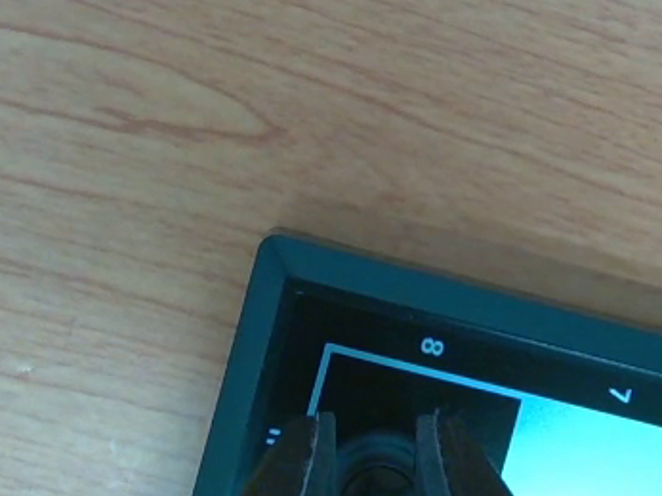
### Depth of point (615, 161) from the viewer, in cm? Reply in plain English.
Point (615, 161) is at a depth of 13.3 cm.

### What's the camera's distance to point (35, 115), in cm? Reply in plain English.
Measured from the camera, point (35, 115) is 13.2 cm away.

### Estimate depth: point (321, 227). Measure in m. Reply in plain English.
Point (321, 227) sits 0.134 m from the camera.

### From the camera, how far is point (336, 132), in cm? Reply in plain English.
Measured from the camera, point (336, 132) is 13.2 cm away.

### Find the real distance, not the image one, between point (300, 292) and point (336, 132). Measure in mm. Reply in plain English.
Measured in 3D, the distance from point (300, 292) to point (336, 132) is 31 mm.

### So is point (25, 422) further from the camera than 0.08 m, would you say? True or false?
True.

